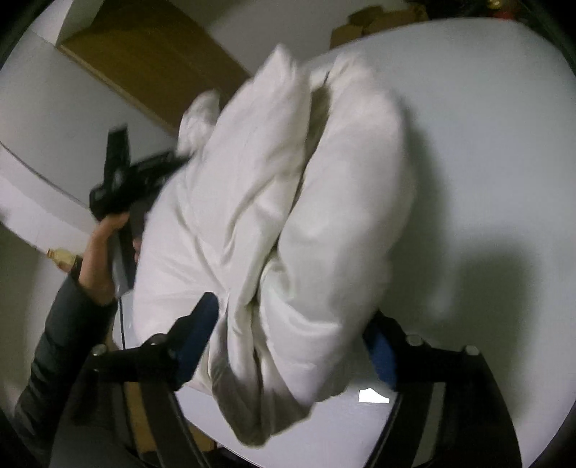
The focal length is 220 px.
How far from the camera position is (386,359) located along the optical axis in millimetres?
68

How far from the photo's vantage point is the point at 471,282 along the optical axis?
0.401 feet

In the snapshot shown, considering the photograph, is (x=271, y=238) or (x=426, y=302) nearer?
(x=271, y=238)

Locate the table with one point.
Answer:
[485, 179]

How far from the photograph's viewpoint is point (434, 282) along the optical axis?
0.142 m

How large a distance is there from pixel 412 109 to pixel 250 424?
33.1 cm

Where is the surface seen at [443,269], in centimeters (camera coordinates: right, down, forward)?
(12.2, 2.1, 14.1)

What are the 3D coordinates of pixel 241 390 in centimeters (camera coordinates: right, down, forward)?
(-2.1, 6.8, 8.3)

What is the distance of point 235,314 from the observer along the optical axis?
9.2 centimetres

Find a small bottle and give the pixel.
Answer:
[62,257]

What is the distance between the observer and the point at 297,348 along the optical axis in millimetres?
77

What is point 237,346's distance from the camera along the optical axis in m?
0.087

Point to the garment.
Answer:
(288,223)

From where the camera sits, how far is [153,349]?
6.3cm

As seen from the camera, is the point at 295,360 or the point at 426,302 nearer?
the point at 295,360

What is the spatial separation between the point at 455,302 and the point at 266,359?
0.140 metres

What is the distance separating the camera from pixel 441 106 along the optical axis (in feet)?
0.599

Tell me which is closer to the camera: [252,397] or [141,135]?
[252,397]

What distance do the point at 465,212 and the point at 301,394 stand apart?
0.179 metres

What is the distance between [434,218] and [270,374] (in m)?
0.171
